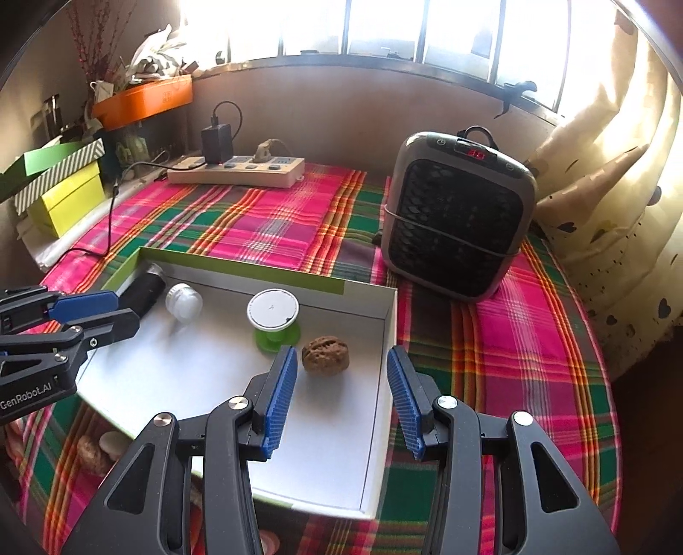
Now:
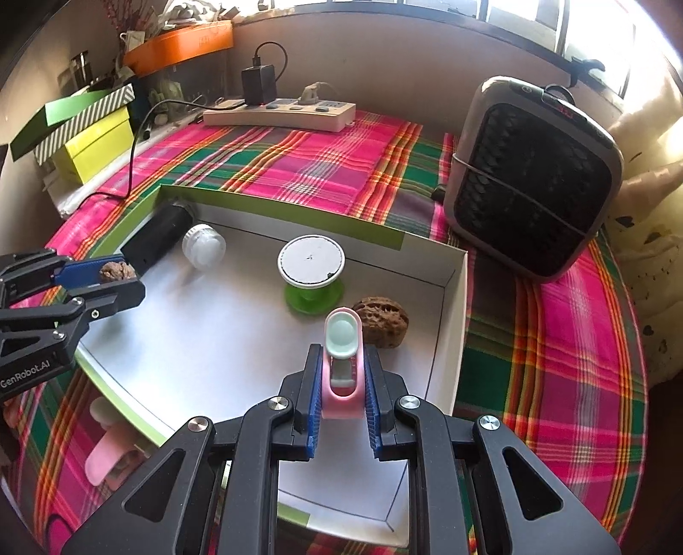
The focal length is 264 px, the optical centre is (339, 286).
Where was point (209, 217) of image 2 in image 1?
[185, 276]
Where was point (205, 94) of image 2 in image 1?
[167, 149]
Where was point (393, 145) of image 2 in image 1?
[338, 196]
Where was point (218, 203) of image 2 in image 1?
[191, 264]
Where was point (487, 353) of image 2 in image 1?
[427, 367]
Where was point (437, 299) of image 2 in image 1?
[379, 330]
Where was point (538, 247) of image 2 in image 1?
[465, 274]
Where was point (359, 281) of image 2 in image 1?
[312, 322]
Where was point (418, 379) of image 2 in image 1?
[368, 394]
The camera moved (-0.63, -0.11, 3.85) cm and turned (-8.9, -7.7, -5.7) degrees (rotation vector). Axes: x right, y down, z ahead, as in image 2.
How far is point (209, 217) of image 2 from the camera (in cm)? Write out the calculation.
Same point in image 1: (185, 276)
Lens distortion: too large to triangulate
Depth ≈ 18.8 cm
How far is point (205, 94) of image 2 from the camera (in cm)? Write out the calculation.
Same point in image 1: (167, 149)
Lens distortion: too large to triangulate
Depth ≈ 42.0 cm
